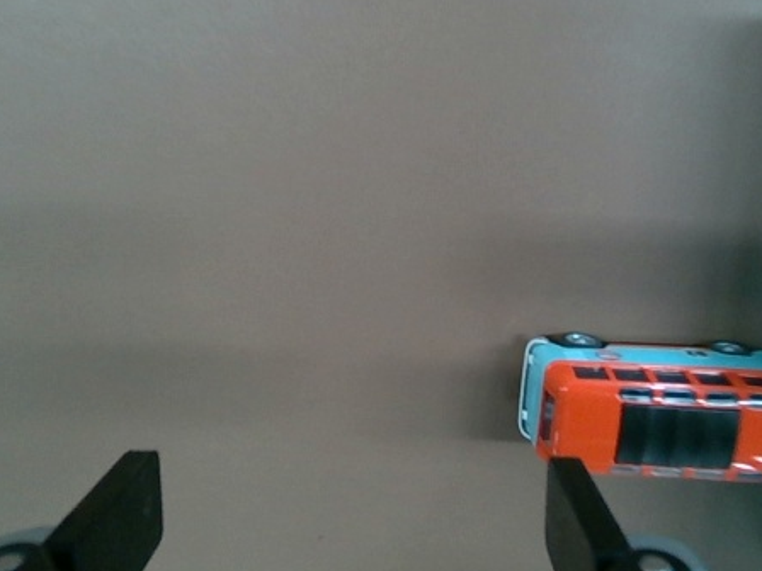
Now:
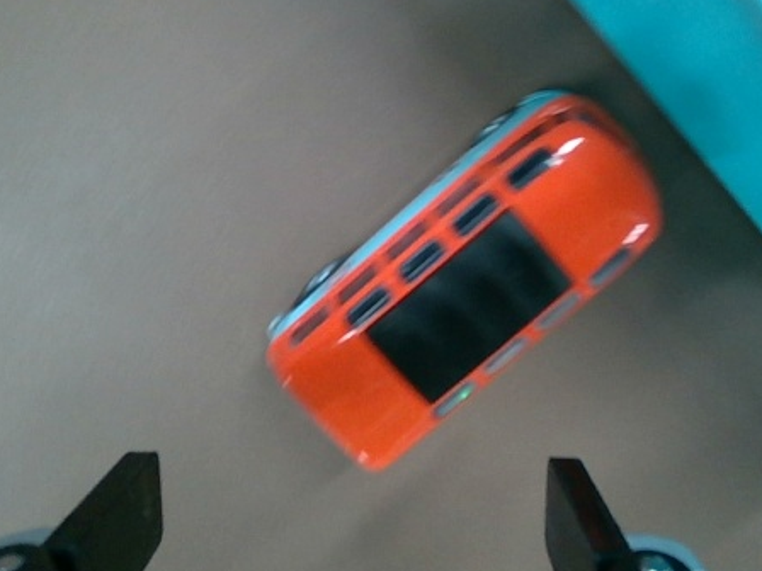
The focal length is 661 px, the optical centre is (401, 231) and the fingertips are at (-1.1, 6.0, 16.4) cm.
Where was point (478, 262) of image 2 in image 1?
[705, 422]
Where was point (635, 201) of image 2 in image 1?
out of view
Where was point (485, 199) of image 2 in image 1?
[731, 396]
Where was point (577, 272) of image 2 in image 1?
[735, 466]
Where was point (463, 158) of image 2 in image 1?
[707, 353]
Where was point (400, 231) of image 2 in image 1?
[667, 368]
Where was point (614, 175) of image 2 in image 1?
out of view
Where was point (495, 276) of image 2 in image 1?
[707, 435]
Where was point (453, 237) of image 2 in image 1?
[702, 399]
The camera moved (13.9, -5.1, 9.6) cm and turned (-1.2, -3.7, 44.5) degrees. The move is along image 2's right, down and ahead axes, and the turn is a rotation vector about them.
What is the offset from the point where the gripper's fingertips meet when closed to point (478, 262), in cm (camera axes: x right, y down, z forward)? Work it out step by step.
Match in image 1: (705, 422)
Lens distortion: small
Corrected for the turn = (705, 422) rotated by (1.2, 3.7, -44.5) degrees = (798, 123)
Shift in x = 798 − 478 = 320 px
Pixels from centre = 798 − 401 = 397 px
Depth = (focal length × move right − pixels from centre × move ahead) ÷ shift = (661 × 13.9 − 397 × 9.6) ÷ 320 = (9187.9 − 3811.2) ÷ 320 = 5376.7 ÷ 320 = 16.8 cm
Right of the camera = (x − centre x) × depth ÷ focal length = (478 − 401) × 16.8 ÷ 661 = 2.0 cm
Down from the camera = (y − centre y) × depth ÷ focal length = (262 − 231) × 16.8 ÷ 661 = 0.8 cm
From the fingertips = (right, down, depth) − fingertips = (2.0, 0.8, 16.8) − (-1.1, 6.0, 16.4) = (3.1, -5.2, 0.4) cm
Between the fingers? no
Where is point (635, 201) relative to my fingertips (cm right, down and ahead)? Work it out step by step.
Match in image 1: out of view, so can't triangulate
Estimated depth ≈ 17.2 cm
Right of the camera = (x − centre x) × depth ÷ focal length = (635 − 401) × 17.2 ÷ 661 = 6.1 cm
Down from the camera = (y − centre y) × depth ÷ focal length = (201 − 231) × 17.2 ÷ 661 = -0.8 cm
From the fingertips = (right, down, depth) − fingertips = (6.1, -0.8, 17.2) − (-1.1, 6.0, 16.4) = (7.2, -6.8, 0.8) cm
Between the fingers? no
